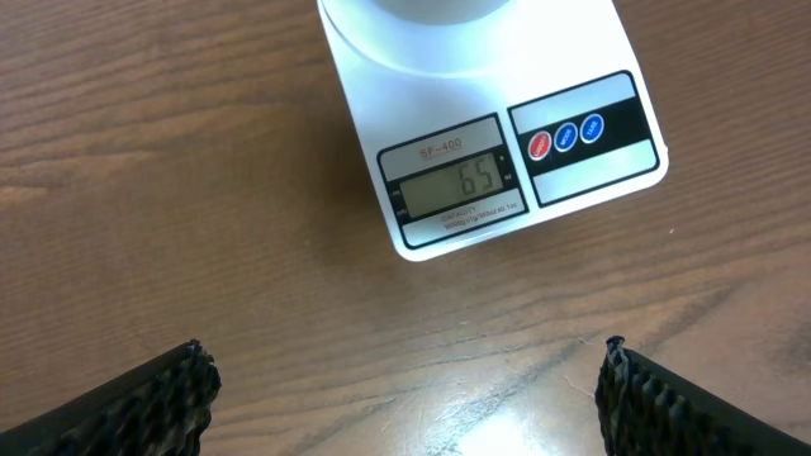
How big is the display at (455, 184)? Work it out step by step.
Real size ≈ 5.1 cm
Opposite edges: (405, 201), (498, 170)
Apparent size = √((498 − 405)² + (201 − 170)²) = 98 px
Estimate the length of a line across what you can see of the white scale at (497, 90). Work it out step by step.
Real size ≈ 15.0 cm
Opposite edges: (359, 134), (631, 47)
Apparent size = √((631 − 359)² + (134 − 47)²) = 286 px
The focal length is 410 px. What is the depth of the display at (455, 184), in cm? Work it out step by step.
Depth = focal length × real size ÷ apparent size = 410 × 5.1 ÷ 98 = 21.3 cm
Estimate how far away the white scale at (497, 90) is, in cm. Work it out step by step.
Depth = focal length × real size ÷ apparent size = 410 × 15.0 ÷ 286 = 21.5 cm
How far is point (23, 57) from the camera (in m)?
0.263
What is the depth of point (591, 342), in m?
0.221
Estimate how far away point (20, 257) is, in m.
0.248
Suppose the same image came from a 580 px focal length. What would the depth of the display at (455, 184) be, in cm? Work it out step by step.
Depth = focal length × real size ÷ apparent size = 580 × 5.1 ÷ 98 = 30.2 cm
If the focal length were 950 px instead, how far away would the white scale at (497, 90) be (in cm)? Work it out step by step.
Depth = focal length × real size ÷ apparent size = 950 × 15.0 ÷ 286 = 49.8 cm
